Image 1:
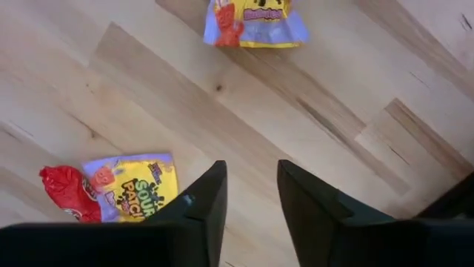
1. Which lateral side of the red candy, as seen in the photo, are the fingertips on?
Right
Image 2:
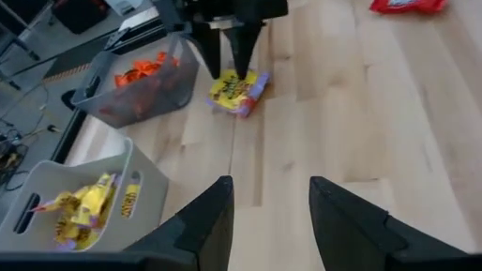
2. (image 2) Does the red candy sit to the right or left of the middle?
Right
